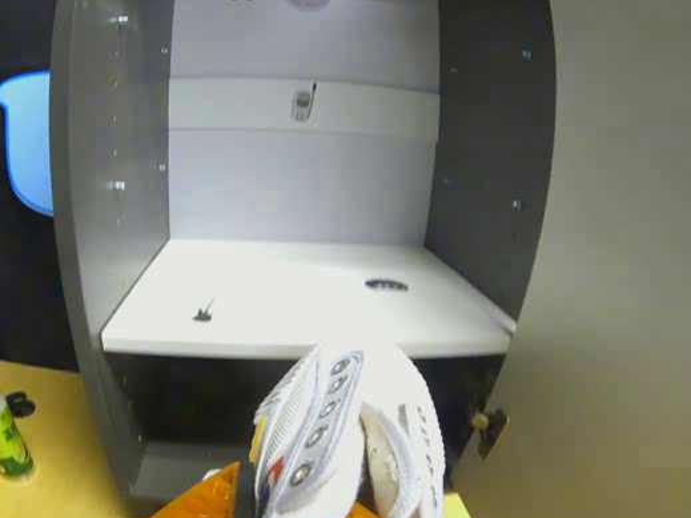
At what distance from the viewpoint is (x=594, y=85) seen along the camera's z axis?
0.24m

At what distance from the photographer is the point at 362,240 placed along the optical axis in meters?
0.58

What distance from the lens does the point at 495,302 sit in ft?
1.30

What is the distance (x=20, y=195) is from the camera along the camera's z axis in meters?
0.53

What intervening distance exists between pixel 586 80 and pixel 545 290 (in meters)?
0.18

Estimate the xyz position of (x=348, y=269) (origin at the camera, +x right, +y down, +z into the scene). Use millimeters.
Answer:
(3, 13, 456)

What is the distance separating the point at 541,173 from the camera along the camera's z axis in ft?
1.07

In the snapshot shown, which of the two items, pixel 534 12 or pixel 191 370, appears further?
pixel 191 370

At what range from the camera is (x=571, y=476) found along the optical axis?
24.4 centimetres

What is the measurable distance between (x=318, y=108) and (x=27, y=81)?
1.458ft

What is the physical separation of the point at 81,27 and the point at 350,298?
321mm

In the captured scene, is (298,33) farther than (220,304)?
Yes

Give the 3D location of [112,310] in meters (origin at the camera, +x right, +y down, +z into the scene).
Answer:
(-0.182, 0.046, 0.306)

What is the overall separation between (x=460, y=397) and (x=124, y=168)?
0.40 m

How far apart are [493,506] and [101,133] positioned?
0.48 meters

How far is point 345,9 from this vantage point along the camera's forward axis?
1.535ft

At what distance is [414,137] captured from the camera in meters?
0.54

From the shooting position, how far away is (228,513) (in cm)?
9.8

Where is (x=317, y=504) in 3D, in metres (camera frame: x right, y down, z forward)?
(-0.004, 0.074, 0.098)

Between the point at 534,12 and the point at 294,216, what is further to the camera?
the point at 294,216

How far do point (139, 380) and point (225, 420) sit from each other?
0.399 ft
